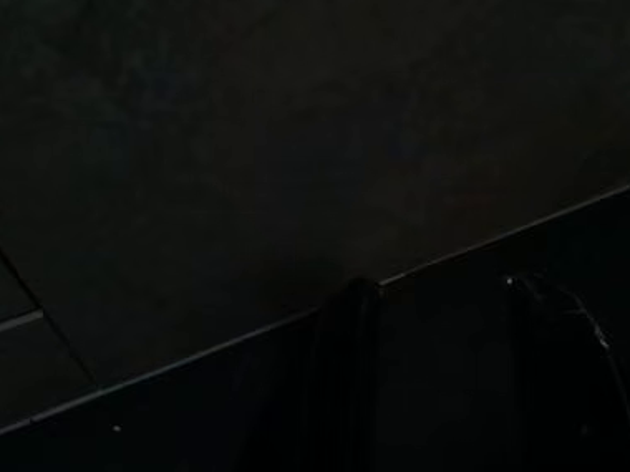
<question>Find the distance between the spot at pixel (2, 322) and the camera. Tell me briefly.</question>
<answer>Roughly 45.2 centimeters from the viewpoint.</answer>
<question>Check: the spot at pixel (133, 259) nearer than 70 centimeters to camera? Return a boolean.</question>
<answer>True</answer>
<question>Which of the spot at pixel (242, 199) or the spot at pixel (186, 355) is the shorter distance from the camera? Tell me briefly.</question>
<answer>Looks like the spot at pixel (242, 199).</answer>
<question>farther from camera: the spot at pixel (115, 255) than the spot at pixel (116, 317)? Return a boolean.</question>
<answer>False</answer>
